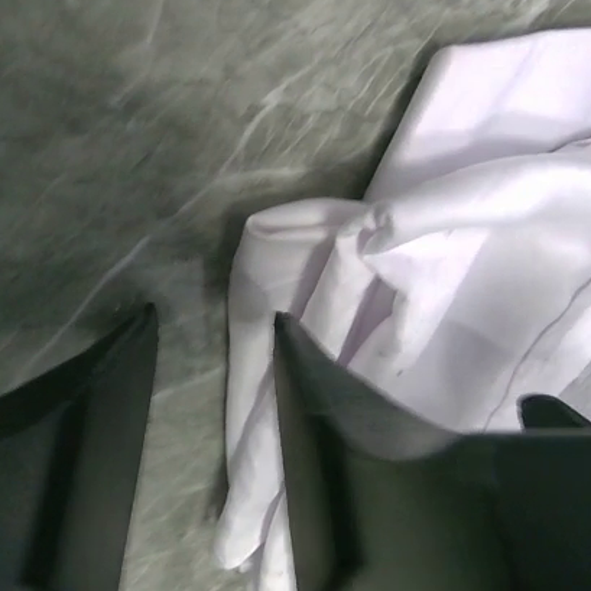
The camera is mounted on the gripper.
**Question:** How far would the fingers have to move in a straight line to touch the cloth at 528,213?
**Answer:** 9.9 centimetres.

